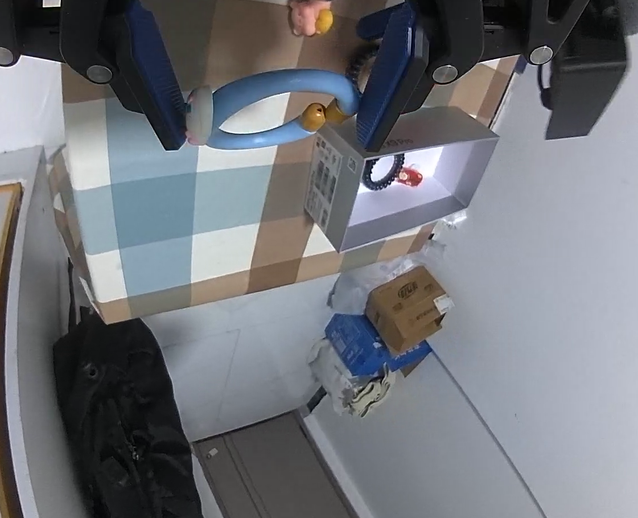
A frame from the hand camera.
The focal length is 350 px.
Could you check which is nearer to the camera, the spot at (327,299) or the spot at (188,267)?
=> The spot at (188,267)
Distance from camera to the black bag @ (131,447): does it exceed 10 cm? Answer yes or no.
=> Yes
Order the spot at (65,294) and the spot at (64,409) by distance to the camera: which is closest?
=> The spot at (64,409)
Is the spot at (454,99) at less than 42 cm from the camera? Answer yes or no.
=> Yes
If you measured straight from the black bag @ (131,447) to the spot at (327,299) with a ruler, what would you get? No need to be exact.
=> 113 cm
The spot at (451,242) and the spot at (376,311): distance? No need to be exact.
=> 39 cm
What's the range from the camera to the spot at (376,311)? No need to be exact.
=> 128 cm
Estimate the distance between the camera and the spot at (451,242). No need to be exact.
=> 129 cm
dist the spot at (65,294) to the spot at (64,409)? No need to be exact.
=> 32 cm
